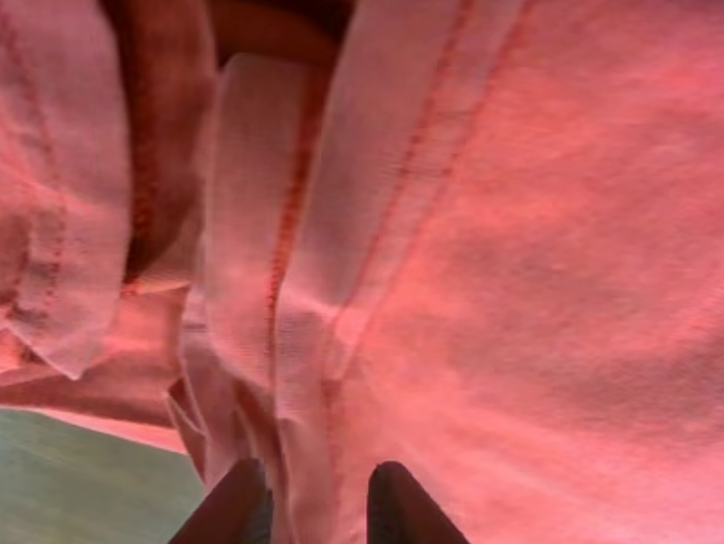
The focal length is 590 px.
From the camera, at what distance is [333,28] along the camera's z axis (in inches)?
4.04

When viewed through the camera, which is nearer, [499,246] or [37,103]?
[37,103]

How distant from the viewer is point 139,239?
0.110 metres

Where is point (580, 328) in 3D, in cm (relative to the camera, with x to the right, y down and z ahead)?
(4.2, 1.1, 11.7)

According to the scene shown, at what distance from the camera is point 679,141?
0.318ft

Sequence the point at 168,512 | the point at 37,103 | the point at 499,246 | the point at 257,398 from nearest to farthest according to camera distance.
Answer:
the point at 37,103 → the point at 499,246 → the point at 257,398 → the point at 168,512

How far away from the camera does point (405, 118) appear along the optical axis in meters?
0.095

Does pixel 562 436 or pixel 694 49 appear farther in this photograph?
pixel 562 436

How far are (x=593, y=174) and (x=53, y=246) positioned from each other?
0.095 metres

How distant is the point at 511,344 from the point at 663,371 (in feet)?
0.098

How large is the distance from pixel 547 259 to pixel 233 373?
0.228 feet

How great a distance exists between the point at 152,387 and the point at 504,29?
13.1cm

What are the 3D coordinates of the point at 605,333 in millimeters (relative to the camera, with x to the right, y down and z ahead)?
(47, 12, 117)

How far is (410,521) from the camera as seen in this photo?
0.071 meters

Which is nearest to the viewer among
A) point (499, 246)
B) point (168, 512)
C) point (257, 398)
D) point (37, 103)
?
point (37, 103)

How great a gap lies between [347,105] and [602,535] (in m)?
0.128

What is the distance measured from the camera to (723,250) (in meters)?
0.107

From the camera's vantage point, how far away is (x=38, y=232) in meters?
0.101

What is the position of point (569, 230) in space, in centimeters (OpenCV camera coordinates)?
(3.6, -0.7, 10.6)

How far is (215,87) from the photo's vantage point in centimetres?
10.0

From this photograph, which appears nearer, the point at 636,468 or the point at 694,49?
the point at 694,49

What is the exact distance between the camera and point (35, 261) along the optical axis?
0.340ft

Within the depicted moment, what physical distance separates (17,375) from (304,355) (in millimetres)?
90
